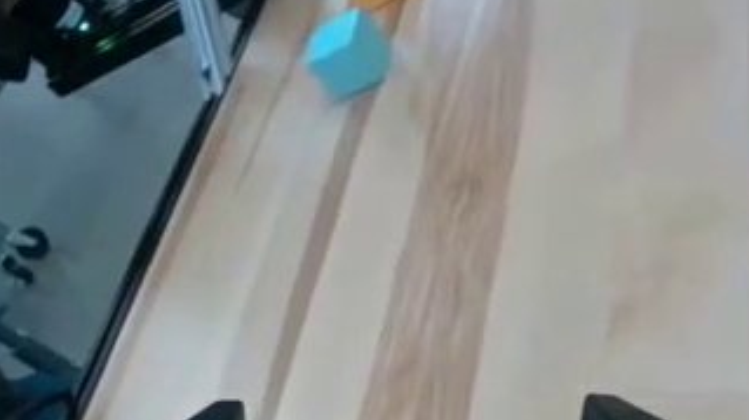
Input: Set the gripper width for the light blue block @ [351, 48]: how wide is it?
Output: about 4.1 cm
